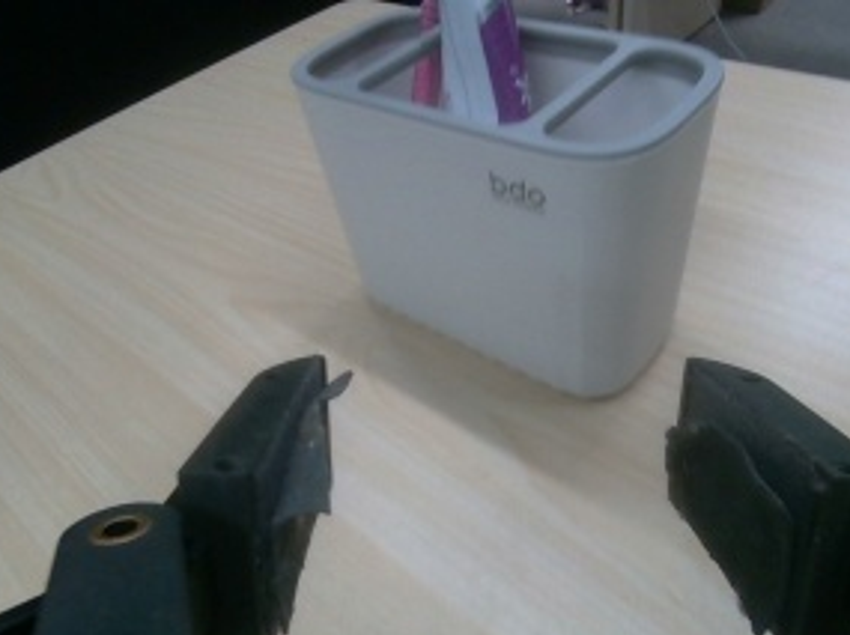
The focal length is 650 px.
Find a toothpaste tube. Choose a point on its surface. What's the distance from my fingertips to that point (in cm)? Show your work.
Where the fingertips would meet: at (494, 395), depth ≈ 11.2 cm
Toothpaste tube: at (484, 73), depth ≈ 23.7 cm
Ahead = object depth - fingertip depth = 23.7 - 11.2 = 12.5 cm
Right of the fingertips ≈ 0.6 cm
Down from the fingertips ≈ -11.1 cm
Straight-line distance = sqrt(ahead^2 + right^2 + down^2) = sqrt(12.5^2 + 0.6^2 + (-11.1)^2) = 16.7 cm
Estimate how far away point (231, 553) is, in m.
0.070
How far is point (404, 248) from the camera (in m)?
0.265
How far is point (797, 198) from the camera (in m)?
0.336
